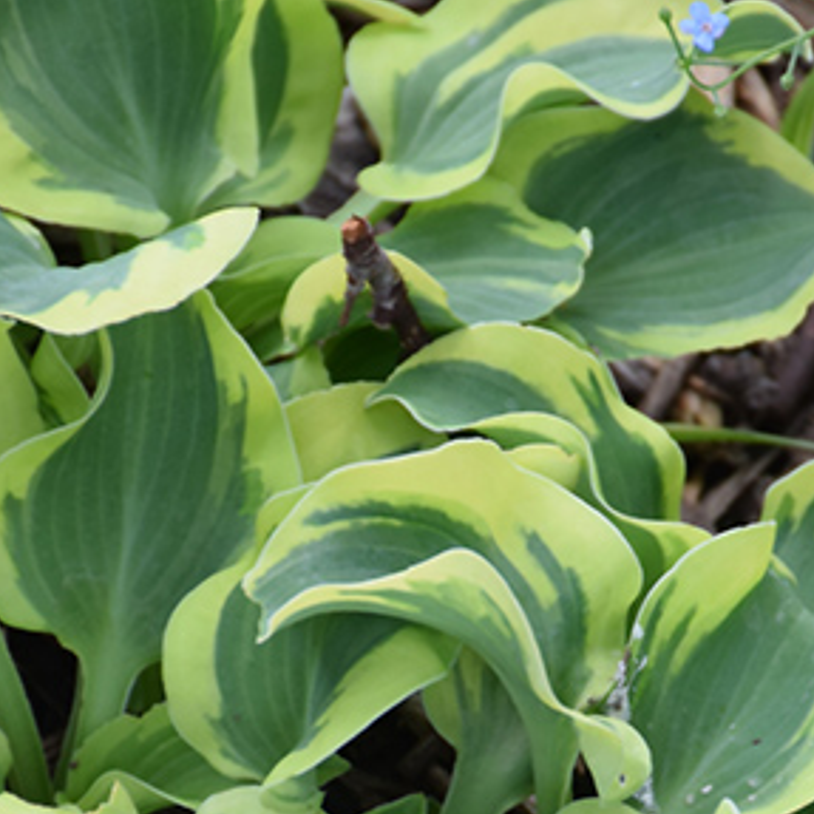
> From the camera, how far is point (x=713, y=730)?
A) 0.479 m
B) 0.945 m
A) 0.479 m
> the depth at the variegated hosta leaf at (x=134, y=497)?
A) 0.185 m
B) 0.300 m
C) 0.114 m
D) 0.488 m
D) 0.488 m
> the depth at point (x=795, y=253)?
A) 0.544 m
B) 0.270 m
A) 0.544 m
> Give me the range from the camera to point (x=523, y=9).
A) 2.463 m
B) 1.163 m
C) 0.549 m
C) 0.549 m
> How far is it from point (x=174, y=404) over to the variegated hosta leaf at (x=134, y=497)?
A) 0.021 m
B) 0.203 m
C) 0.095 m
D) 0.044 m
A) 0.021 m
